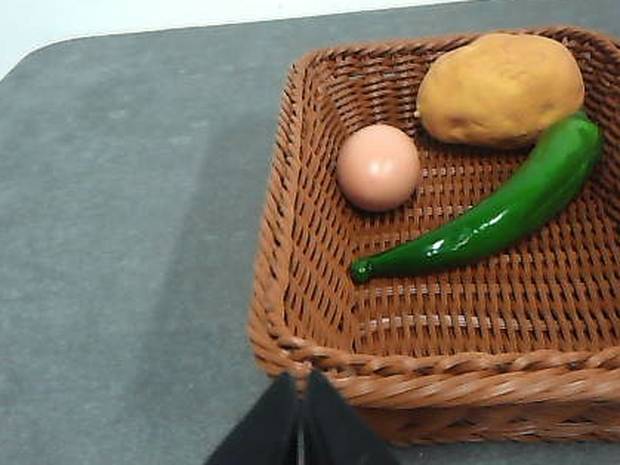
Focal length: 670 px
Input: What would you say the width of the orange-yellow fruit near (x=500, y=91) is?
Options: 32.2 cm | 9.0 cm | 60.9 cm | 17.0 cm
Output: 9.0 cm
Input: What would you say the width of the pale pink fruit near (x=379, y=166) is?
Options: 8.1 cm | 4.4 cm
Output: 4.4 cm
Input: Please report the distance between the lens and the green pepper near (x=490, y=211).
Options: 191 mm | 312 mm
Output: 312 mm
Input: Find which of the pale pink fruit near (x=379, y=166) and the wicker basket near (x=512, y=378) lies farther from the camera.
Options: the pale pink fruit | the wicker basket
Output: the pale pink fruit
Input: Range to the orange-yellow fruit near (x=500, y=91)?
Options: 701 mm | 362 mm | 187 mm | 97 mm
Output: 362 mm
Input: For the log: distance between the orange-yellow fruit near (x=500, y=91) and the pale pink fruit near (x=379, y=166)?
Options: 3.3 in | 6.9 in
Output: 3.3 in
